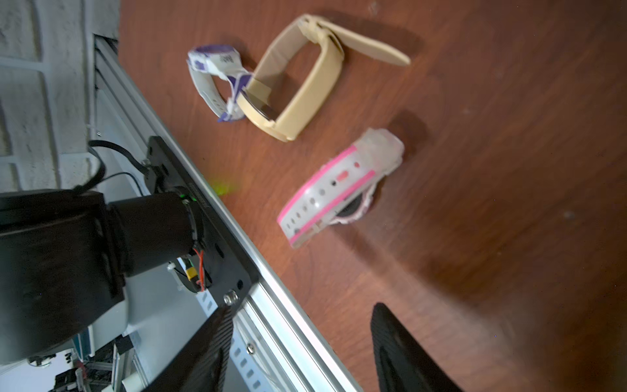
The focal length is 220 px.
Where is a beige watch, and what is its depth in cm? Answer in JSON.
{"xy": [284, 124], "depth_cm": 11.8}
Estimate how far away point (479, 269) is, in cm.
9.6
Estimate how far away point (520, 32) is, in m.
0.08
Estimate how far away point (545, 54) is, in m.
0.07
